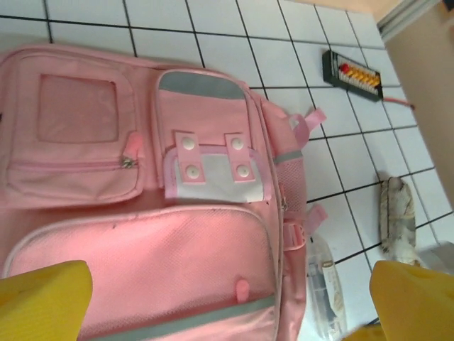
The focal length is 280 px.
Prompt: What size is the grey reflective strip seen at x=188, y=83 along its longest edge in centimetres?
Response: 10.4

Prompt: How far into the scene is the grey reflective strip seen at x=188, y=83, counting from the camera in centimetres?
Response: 33.2

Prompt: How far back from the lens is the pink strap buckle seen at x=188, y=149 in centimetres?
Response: 29.2

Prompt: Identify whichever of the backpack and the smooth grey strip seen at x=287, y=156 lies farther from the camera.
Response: smooth grey strip

